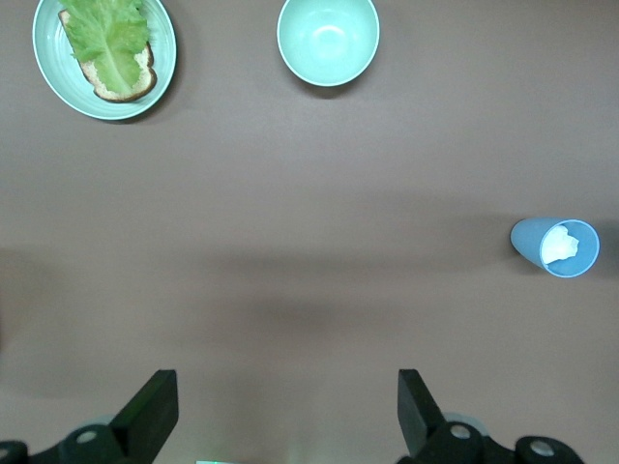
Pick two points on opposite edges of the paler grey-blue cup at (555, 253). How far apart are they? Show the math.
True span ≈ 8.1 cm
Edges: (555, 217), (555, 275)
Span in the image = 275 - 217 = 58 px
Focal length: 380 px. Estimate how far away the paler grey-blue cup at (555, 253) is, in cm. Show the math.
Distance = focal length * true span / span in the image = 380 * 8.1 / 58 = 53.1 cm
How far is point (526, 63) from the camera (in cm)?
54.4
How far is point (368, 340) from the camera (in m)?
0.622
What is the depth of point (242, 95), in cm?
55.6
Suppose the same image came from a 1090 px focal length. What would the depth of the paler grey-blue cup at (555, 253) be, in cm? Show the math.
Distance = focal length * true span / span in the image = 1090 * 8.1 / 58 = 152.2 cm
